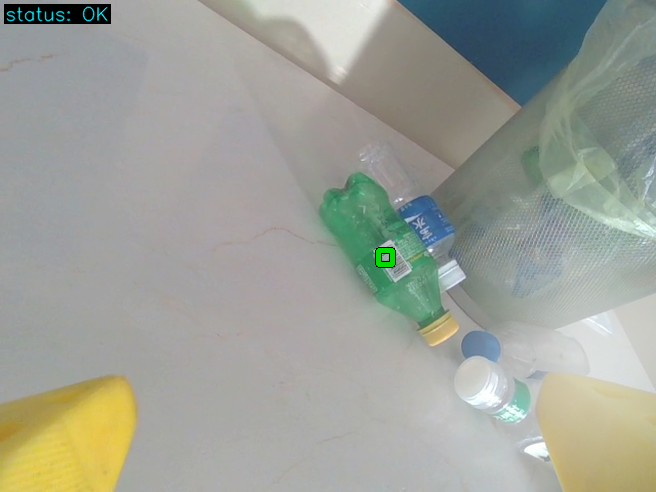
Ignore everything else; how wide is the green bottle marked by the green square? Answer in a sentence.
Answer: It measures about 2.3 in.
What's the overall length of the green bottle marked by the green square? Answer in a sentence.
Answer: I make the green bottle marked by the green square about 6.0 in.
